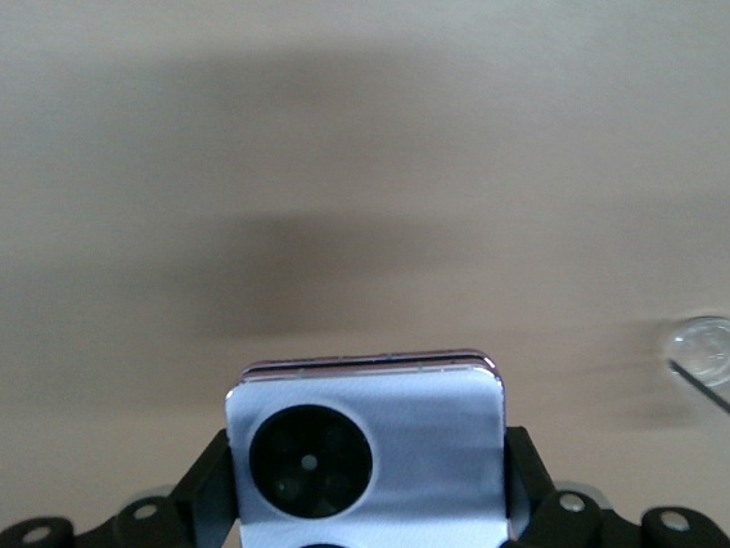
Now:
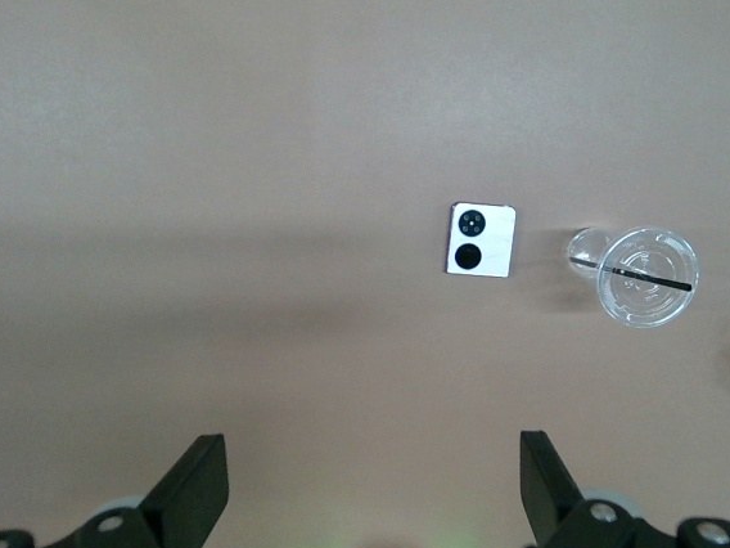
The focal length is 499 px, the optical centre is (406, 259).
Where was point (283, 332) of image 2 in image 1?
hidden
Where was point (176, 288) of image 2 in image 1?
[69, 418]
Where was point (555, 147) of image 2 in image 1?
[660, 195]
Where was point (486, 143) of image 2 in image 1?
[538, 194]
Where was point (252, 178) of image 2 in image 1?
[148, 265]
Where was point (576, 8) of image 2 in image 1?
out of view
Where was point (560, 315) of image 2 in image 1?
[644, 434]
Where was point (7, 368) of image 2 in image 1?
out of view
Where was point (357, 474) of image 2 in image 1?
out of view
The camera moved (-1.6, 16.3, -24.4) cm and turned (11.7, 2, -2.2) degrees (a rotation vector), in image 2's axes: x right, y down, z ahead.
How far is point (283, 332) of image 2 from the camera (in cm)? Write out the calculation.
In image 1: hidden, so can't triangulate
Depth by eye ≈ 62.0 cm
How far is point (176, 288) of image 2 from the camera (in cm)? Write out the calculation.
In image 1: (69, 418)
Lens distortion: small
With the camera's turn undone = (69, 418) rotated by (-11.7, -2, 2.2) degrees = (1, 530)
Shift in y = 530 − 288 = 242 px
Pixels from centre = 530 − 259 = 271 px
Depth = (focal length × move down − pixels from centre × move ahead) / shift = (499 × 16.3 − 271 × (-24.4)) / 242 = (8133.7 − (-6612.4)) / 242 = 14746.1 / 242 = 60.9 cm
